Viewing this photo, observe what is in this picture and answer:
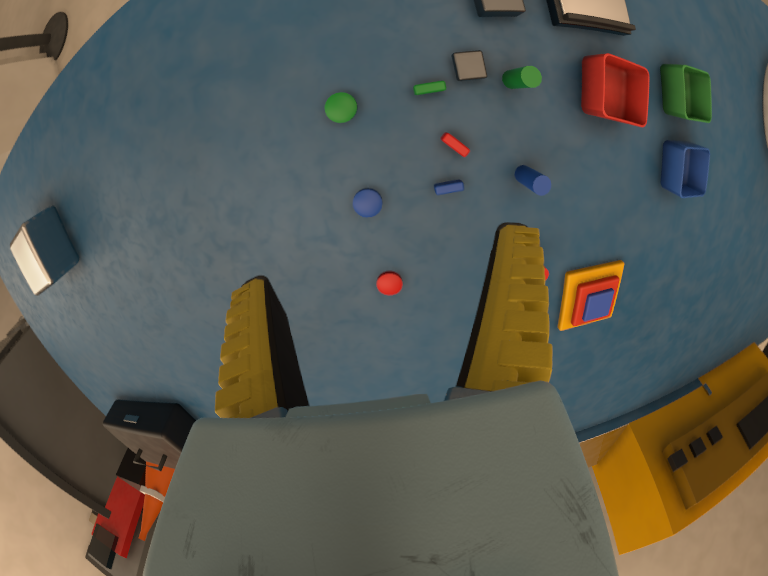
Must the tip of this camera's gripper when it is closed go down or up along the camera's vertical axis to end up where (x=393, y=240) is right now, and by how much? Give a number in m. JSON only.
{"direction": "up", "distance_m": 0.056}

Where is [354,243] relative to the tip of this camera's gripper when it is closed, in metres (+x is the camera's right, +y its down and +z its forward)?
(-0.038, -0.052, 0.253)

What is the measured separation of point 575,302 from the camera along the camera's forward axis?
419mm

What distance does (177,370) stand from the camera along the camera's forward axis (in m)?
0.565

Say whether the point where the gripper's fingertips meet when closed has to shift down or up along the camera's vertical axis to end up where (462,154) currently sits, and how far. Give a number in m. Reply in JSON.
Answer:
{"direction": "up", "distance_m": 0.145}

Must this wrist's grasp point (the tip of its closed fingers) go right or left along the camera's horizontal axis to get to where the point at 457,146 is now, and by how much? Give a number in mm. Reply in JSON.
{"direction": "right", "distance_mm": 83}

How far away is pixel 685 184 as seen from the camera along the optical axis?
30.3 centimetres

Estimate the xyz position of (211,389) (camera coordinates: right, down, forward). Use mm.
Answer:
(-400, 235, 595)

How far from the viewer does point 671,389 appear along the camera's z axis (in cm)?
65.4

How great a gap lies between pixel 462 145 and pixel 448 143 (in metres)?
0.016

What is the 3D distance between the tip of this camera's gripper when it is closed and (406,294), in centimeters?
30.0

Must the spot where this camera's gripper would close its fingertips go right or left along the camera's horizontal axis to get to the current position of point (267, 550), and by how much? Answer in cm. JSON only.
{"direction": "left", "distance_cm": 1.7}

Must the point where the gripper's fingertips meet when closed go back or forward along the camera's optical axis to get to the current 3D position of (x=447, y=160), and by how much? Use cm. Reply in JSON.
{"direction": "forward", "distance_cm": 19.0}

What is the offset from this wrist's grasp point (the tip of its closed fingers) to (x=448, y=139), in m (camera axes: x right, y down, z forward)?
(0.072, -0.158, 0.161)

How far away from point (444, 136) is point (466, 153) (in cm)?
3.2

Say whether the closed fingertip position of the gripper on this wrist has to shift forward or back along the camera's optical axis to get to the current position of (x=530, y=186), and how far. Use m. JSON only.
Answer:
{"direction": "forward", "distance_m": 0.156}

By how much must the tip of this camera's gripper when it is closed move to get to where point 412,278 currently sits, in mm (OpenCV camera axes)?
(41, -7, 282)

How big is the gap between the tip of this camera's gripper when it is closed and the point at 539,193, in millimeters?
251

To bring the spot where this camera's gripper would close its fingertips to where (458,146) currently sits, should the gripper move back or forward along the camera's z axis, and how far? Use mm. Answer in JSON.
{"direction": "forward", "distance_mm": 165}
